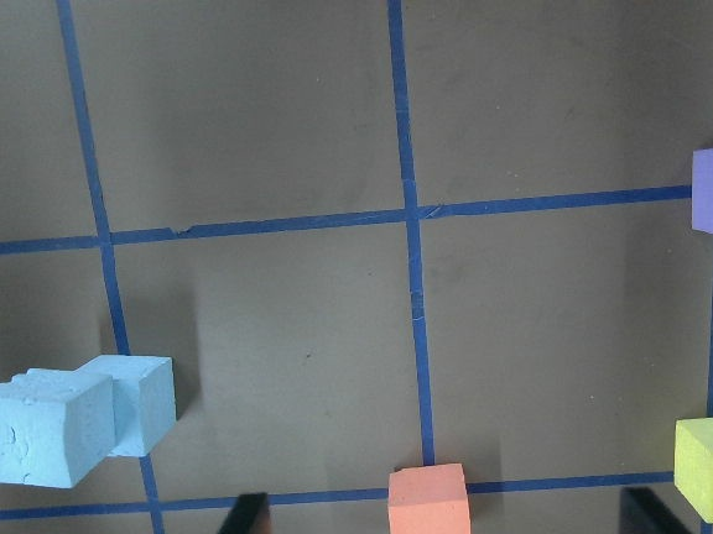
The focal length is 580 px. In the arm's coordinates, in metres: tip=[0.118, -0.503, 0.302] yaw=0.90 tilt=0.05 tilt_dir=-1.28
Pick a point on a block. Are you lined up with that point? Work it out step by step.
Block: pixel (427, 497)
Spot straight below the gripper: (426, 310)
Offset right in the picture ≈ -0.001 m
Offset up in the picture ≈ -0.139 m
Picture right, in the arm's axes = (cos(yaw), sin(yaw)) = (cos(0.90), sin(0.90)) = (0.622, 0.783)
Picture up, in the arm's axes = (-sin(yaw), cos(yaw)) = (-0.783, 0.622)
Move = offset right * picture right + offset up * picture up = -0.001 * (0.622, 0.783) + (-0.139) * (-0.783, 0.622) = (0.108, -0.087) m
New position = tip + move = (0.118, -0.503) + (0.108, -0.087) = (0.226, -0.590) m
Length of the move = sqrt(0.108^2 + (-0.087)^2) = 0.139 m
Lined up (within 0.02 m)? 0.139 >= 0.02, so no
